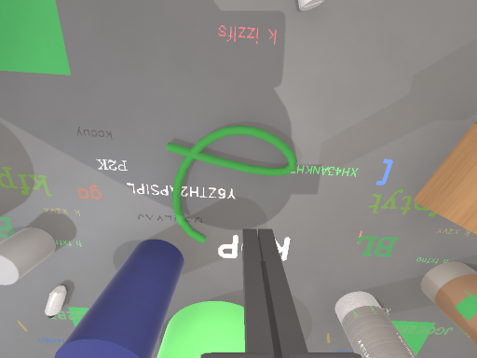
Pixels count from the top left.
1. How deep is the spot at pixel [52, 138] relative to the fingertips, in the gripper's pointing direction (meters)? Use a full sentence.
Counting only the direction the gripper points, the spot at pixel [52, 138] is ahead of the jaw tips by 0.059 m.
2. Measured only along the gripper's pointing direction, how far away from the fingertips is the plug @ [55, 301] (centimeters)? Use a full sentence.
The approach depth from the fingertips to the plug @ [55, 301] is about 5.0 cm.
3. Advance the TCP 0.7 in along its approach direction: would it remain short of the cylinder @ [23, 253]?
yep
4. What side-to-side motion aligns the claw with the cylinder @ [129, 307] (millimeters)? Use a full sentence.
Seen from the wrist camera, the cylinder @ [129, 307] is offset from the fingertips by 75 mm left.
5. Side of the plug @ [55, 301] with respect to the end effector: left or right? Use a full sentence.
To grasp the plug @ [55, 301], the jaws have to slide left.
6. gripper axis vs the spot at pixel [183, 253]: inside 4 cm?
nope
